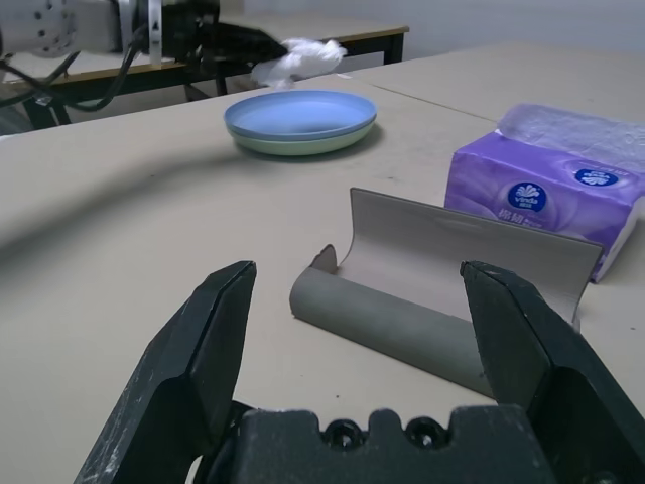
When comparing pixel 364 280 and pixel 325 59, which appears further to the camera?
pixel 325 59

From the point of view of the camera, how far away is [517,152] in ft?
0.947

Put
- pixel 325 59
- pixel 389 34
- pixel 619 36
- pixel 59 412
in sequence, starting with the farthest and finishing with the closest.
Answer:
pixel 389 34, pixel 619 36, pixel 325 59, pixel 59 412

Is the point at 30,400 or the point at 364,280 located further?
the point at 364,280

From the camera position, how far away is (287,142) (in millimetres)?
426

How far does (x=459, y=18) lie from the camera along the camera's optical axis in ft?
4.852

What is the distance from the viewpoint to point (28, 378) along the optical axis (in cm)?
21.2

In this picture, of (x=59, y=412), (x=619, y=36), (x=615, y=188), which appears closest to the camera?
(x=59, y=412)

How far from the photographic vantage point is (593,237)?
0.249 metres

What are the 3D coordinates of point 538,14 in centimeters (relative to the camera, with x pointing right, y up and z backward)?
(70.9, 73.5, -126.8)

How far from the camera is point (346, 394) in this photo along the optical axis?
200 mm

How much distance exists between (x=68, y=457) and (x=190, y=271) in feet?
0.446

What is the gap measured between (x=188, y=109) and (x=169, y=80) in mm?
437

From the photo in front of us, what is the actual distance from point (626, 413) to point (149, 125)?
61.6 cm

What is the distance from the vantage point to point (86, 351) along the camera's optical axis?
0.743 ft

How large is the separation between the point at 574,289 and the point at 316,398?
0.531ft

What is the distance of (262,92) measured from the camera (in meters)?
0.704

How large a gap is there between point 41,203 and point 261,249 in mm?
240

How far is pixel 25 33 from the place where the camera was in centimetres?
29.4

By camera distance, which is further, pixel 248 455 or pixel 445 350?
pixel 445 350

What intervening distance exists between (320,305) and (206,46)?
279 millimetres

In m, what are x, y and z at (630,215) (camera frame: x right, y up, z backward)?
(0.186, 0.016, -0.235)

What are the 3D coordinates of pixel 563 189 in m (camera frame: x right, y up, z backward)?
(0.157, 0.034, -0.252)
